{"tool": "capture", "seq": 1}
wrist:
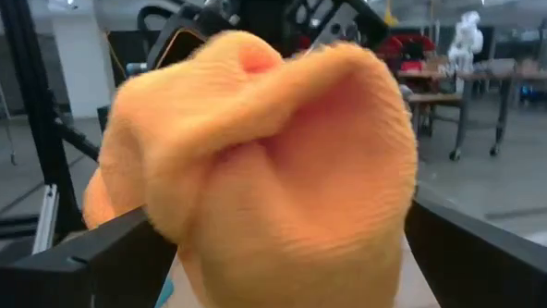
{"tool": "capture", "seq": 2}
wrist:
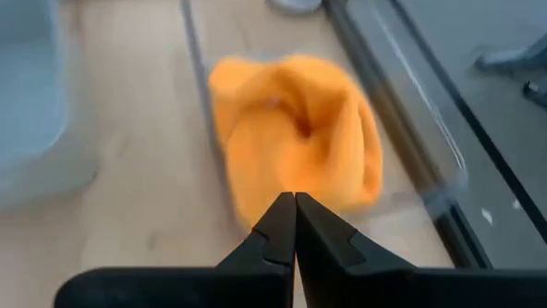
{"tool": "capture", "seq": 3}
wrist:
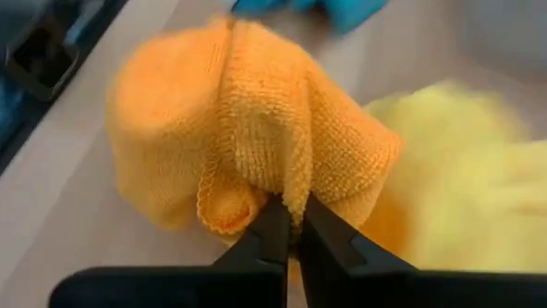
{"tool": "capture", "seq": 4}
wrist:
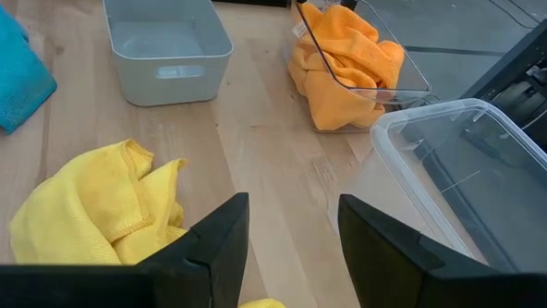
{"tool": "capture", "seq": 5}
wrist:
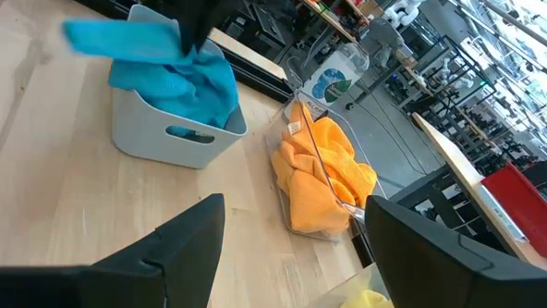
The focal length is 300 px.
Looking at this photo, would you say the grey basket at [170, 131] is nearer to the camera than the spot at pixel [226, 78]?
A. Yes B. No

A. Yes

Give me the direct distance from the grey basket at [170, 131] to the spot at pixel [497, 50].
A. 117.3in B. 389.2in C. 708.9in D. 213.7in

D. 213.7in

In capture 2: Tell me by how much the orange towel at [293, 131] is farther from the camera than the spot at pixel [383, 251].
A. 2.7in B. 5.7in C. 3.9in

B. 5.7in

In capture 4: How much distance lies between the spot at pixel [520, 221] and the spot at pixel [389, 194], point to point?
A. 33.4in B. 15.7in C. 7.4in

C. 7.4in

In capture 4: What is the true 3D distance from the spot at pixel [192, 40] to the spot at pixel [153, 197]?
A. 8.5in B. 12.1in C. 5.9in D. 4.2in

B. 12.1in

